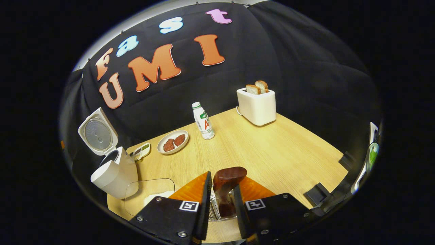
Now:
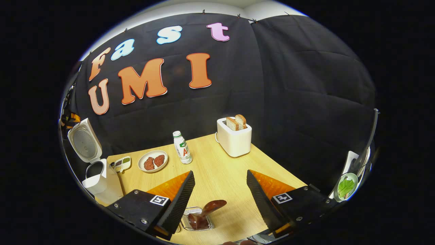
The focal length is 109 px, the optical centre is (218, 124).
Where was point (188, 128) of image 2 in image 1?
[207, 105]
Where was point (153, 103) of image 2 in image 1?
[168, 85]
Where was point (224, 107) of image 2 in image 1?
[242, 80]
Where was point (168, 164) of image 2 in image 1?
[189, 142]
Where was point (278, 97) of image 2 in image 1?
[293, 68]
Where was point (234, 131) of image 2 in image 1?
[257, 95]
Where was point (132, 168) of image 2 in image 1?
[151, 153]
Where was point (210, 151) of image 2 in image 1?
[234, 124]
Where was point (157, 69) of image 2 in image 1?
[167, 54]
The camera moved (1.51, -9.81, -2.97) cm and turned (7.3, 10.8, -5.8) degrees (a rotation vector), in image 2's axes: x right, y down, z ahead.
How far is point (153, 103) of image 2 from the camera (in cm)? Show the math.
Match in image 1: (168, 85)
Lens distortion: too large to triangulate
Depth by eye: about 65.0 cm
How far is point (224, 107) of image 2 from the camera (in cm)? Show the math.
Match in image 1: (242, 80)
Lens distortion: too large to triangulate
Depth by eye: about 84.8 cm
